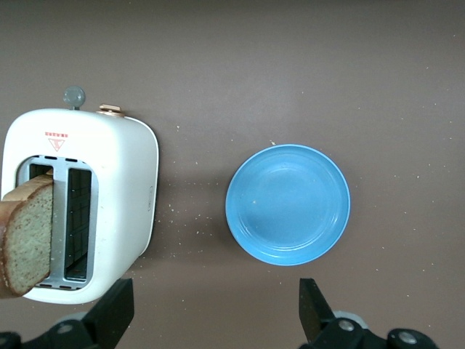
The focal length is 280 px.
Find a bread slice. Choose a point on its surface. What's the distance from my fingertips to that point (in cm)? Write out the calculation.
Where the fingertips would meet: at (217, 284), depth: about 16.4 cm
Bread slice: at (26, 212), depth: about 26.3 cm
Forward = object depth - fingertip depth = 26.3 - 16.4 = 9.9 cm
Right of the fingertips: about -18.6 cm
Down from the fingertips: about -2.9 cm
Total distance = sqrt(forward^2 + right^2 + down^2) = sqrt(9.9^2 + (-18.6)^2 + (-2.9)^2) = 21.3 cm
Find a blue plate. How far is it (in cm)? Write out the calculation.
Location: (288, 198)
Opposite edges: (226, 205), (349, 205)
Span in pixels = 349 - 226 = 123 px
Actual span: about 19.8 cm
Distance = focal length * actual span / span in pixels = 280 * 19.8 / 123 = 45.1 cm
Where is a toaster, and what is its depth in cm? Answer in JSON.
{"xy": [100, 153], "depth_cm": 29.6}
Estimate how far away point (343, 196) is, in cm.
45.1
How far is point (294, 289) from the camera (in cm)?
49.5
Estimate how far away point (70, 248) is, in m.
0.33
